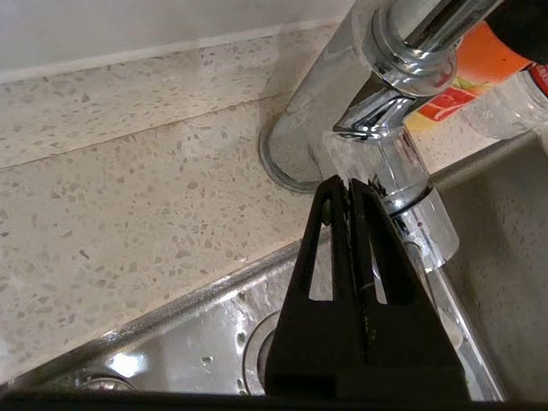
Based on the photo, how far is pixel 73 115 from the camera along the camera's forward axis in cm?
17.0

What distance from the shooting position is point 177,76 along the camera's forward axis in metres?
0.175

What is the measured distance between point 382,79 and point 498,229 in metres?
0.353

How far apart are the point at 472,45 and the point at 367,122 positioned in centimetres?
8.3

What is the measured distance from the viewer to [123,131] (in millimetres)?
197

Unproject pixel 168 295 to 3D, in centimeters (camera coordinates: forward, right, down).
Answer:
(19.5, -5.4, 4.7)

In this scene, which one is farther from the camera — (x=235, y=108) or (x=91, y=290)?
(x=235, y=108)

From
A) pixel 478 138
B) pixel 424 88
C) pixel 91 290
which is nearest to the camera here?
pixel 424 88

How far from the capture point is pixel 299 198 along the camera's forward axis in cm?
22.7

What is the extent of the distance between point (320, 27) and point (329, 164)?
8.7 cm

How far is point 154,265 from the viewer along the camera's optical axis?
0.641 feet

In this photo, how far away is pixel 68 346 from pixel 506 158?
397 mm

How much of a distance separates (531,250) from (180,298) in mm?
381

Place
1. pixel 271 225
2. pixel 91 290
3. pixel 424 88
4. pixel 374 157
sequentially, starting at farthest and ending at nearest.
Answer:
pixel 271 225
pixel 91 290
pixel 374 157
pixel 424 88

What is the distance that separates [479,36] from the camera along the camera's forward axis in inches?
6.73

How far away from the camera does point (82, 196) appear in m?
0.193

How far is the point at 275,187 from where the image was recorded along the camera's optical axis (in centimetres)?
22.4

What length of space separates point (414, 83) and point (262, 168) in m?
0.115

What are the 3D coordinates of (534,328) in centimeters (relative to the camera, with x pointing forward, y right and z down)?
(40.0, 30.6, 14.5)

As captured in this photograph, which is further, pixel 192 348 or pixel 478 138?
pixel 478 138

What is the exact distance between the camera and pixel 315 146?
0.176 metres

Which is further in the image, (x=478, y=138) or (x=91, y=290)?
(x=478, y=138)

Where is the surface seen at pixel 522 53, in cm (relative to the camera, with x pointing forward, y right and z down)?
(16.9, 12.2, -7.5)
